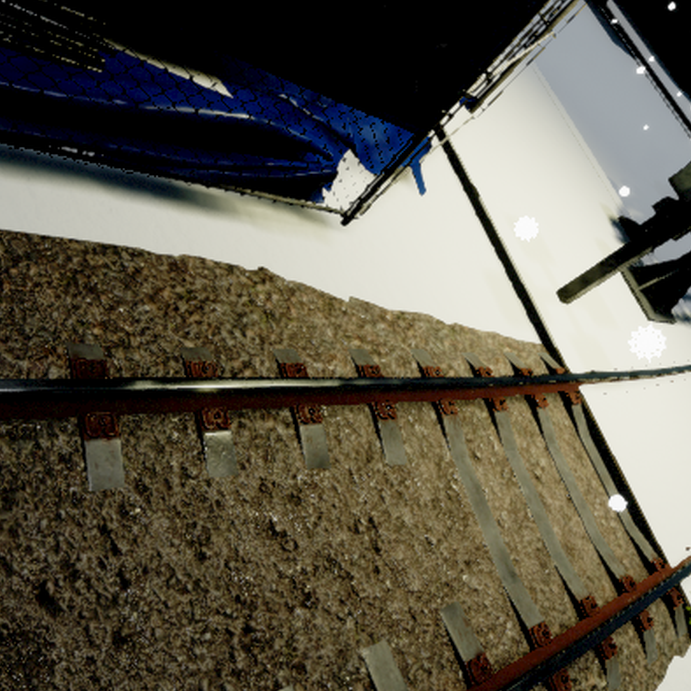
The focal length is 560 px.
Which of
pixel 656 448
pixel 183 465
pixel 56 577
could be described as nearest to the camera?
pixel 56 577

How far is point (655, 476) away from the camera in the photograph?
625 centimetres

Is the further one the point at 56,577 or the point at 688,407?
the point at 688,407

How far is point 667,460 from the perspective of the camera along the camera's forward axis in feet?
21.8

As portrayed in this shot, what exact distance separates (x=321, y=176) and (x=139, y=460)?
303 centimetres

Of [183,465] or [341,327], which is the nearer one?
[183,465]

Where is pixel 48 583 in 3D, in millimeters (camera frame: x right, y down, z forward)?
(-1281, 1024, 2304)

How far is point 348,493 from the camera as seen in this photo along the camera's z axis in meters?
3.58

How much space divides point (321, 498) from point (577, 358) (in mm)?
4279

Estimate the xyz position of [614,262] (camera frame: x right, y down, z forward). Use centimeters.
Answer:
(306, -93, 662)

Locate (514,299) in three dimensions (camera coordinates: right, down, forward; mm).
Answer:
(1970, -525, 6708)

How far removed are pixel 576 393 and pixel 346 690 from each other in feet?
14.0

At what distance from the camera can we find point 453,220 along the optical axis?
6776 millimetres

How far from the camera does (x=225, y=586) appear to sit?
9.07ft

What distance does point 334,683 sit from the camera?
285 cm

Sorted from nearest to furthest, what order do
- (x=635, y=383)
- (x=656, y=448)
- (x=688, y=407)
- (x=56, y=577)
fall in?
(x=56, y=577), (x=656, y=448), (x=635, y=383), (x=688, y=407)

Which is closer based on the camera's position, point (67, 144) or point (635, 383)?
point (67, 144)

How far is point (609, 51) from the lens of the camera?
2240cm

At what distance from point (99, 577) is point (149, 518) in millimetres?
363

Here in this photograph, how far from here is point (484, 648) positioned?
11.8 feet

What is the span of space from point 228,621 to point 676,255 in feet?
43.9

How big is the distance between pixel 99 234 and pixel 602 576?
4873 millimetres

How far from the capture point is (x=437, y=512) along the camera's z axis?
401cm
